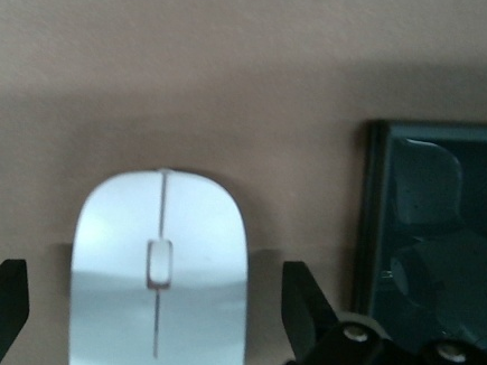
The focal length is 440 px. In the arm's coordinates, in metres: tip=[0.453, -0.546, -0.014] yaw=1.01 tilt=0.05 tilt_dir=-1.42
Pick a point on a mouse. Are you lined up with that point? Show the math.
Mouse: at (160, 254)
Going straight down, the gripper lands at: (155, 288)
Error right in the image ≈ 0.005 m
Error up in the image ≈ 0.026 m
Image right, in the arm's axes = (cos(yaw), sin(yaw)) = (cos(1.01), sin(1.01)) = (0.532, 0.847)
Image up, in the arm's axes = (-sin(yaw), cos(yaw)) = (-0.847, 0.532)
Move = error right × image right + error up × image up = 0.005 × (0.532, 0.847) + 0.026 × (-0.847, 0.532) = (-0.019, 0.018) m
Target = tip + move = (0.453, -0.546) + (-0.019, 0.018) = (0.434, -0.528) m
Distance to move = √((-0.019)² + 0.018²) = 0.026 m
Lined up (within 0.02 m)? 0.026 ≥ 0.02, so no
